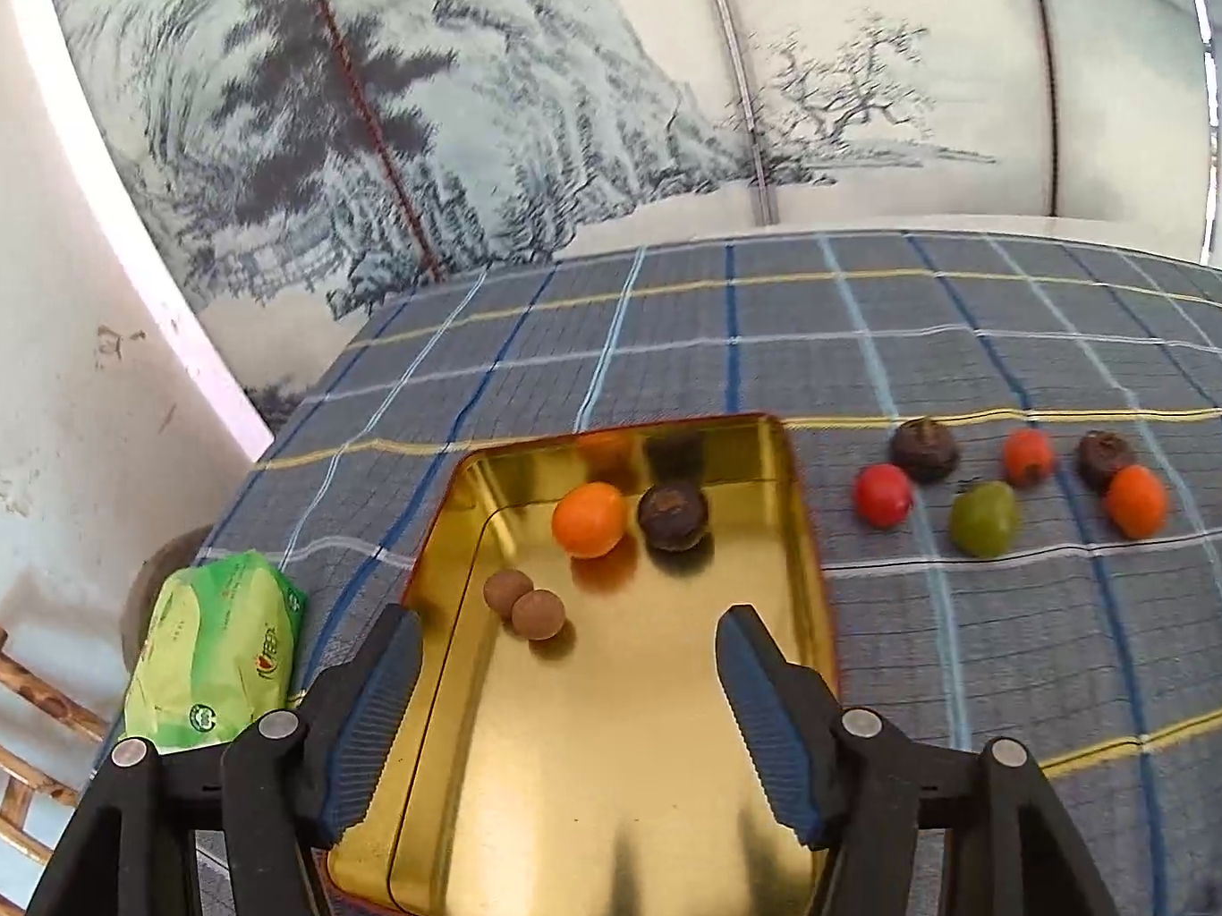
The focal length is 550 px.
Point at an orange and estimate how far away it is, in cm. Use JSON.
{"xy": [589, 520], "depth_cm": 27.1}
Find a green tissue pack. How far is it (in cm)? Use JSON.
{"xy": [216, 657], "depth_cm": 23.4}
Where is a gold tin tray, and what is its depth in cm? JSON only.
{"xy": [569, 794], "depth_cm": 20.0}
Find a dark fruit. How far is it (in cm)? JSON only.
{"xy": [921, 447], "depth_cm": 25.0}
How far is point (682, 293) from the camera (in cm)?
49.3
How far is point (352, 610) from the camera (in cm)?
28.4
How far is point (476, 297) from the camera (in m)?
0.63
